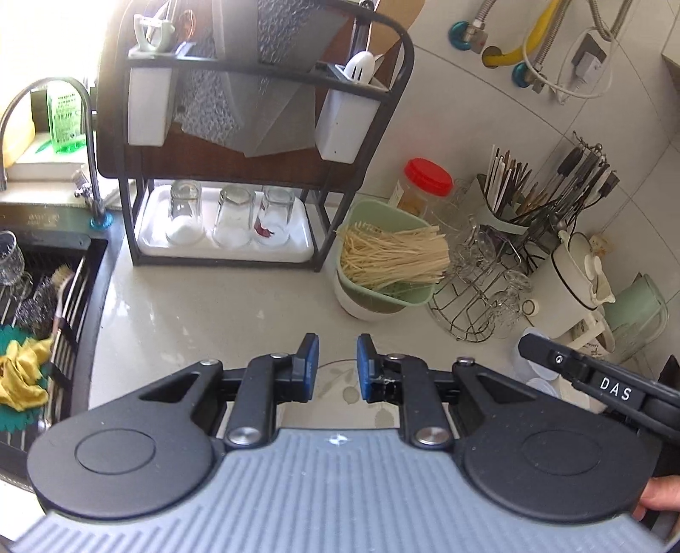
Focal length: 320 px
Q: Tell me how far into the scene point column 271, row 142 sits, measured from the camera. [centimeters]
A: 35.1
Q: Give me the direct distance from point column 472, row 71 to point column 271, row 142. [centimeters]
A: 38.1
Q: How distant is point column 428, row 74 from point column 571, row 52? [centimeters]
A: 34.5
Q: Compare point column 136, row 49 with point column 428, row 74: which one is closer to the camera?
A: point column 136, row 49
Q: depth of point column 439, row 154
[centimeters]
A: 57.6
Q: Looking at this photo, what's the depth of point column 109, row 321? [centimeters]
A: 33.1
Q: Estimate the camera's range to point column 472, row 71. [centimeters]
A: 44.8
